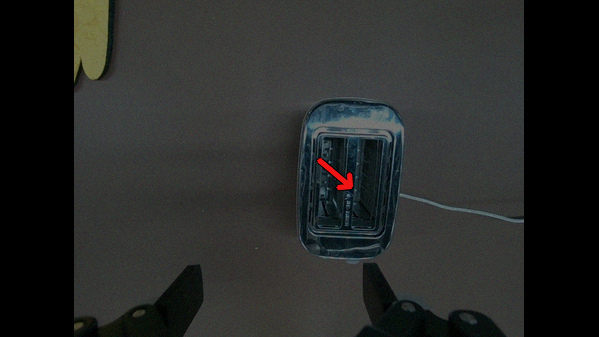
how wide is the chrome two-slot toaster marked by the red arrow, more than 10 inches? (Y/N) N
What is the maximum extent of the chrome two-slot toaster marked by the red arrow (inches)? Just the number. 9.8
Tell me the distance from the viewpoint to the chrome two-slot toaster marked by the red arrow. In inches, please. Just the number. 16.2
